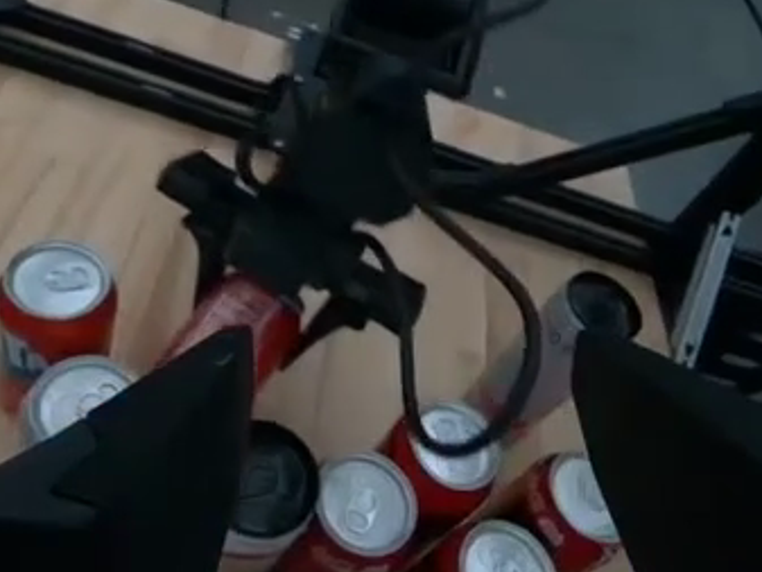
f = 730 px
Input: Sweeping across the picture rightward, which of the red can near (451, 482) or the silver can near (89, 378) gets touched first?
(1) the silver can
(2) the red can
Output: (1)
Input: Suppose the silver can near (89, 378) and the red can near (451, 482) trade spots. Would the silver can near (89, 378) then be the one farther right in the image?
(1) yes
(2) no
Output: (1)
